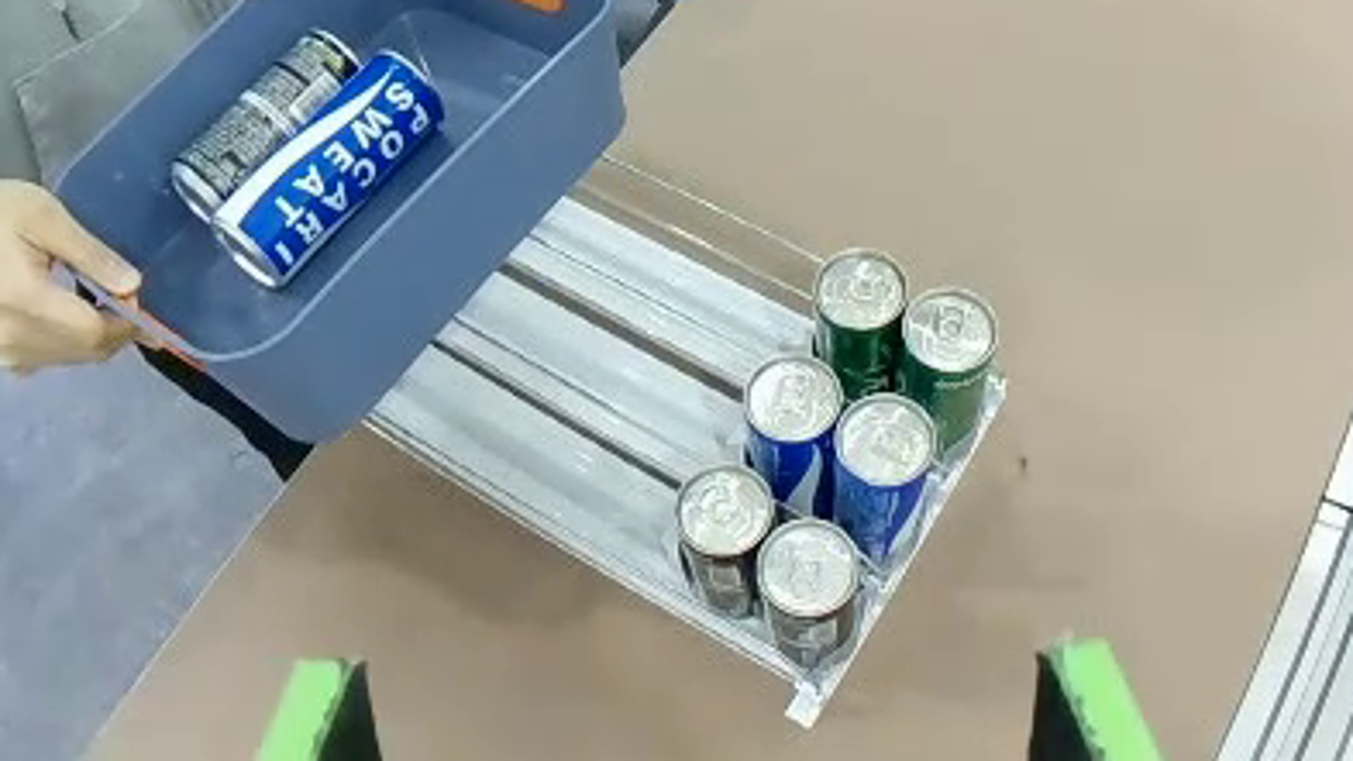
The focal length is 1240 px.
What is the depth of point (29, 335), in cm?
52.6
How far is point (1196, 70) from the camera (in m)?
0.91
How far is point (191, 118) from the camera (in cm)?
63.7
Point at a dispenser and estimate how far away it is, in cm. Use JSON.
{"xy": [583, 318], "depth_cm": 83.7}
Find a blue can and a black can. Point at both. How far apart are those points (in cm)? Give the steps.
Blue can: at (328, 167), depth ≈ 61.9 cm
Black can: at (263, 118), depth ≈ 63.8 cm
Gap across the image ≈ 5.3 cm
Depth gap = 63.8 − 61.9 = 1.9 cm
Distance = √(gap across the image² + depth gap²) = √(5.3² + 1.9²) = 5.6 cm
